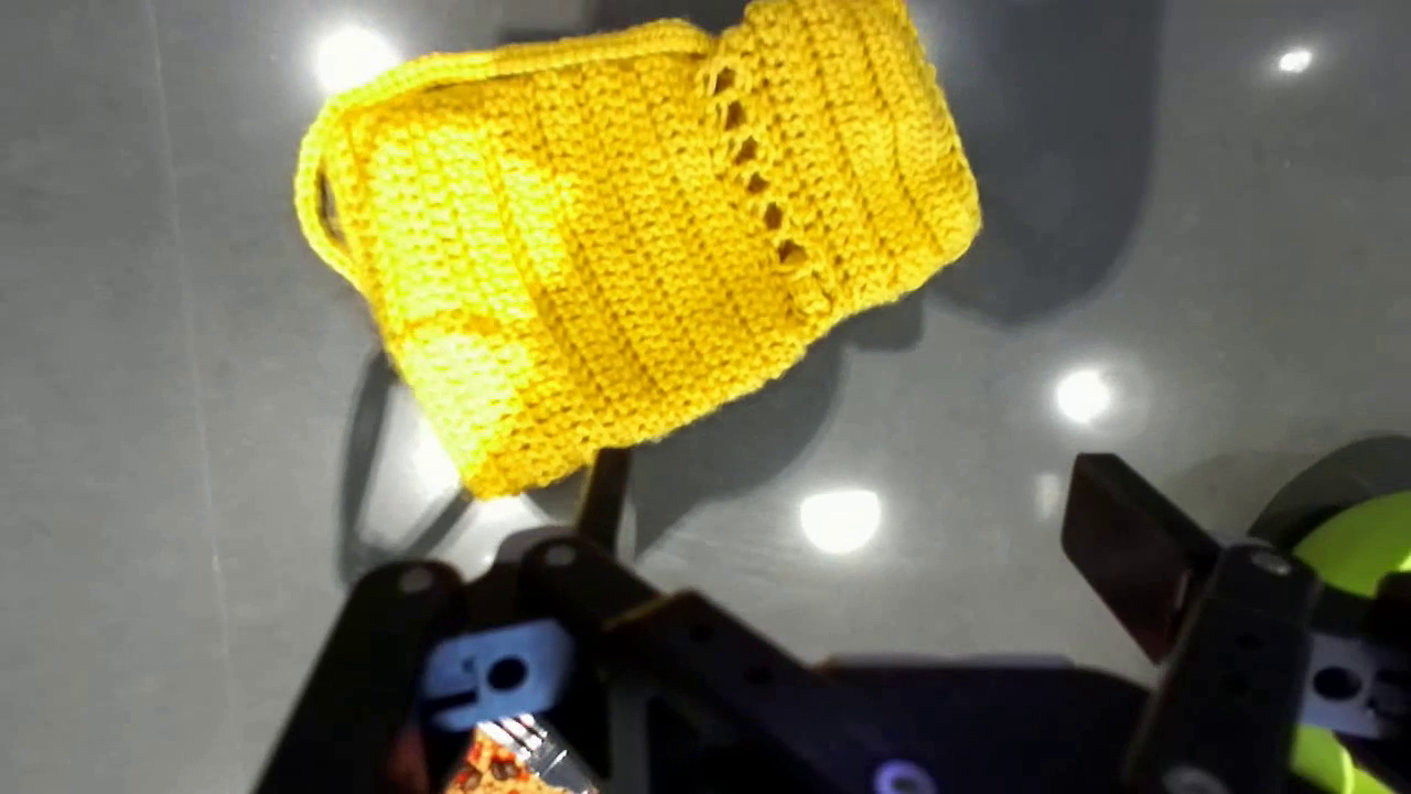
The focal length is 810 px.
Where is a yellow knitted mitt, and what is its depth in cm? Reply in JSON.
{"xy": [616, 221], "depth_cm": 34.7}
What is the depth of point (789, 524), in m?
0.398
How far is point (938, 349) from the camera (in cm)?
40.6
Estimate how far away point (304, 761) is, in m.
0.078
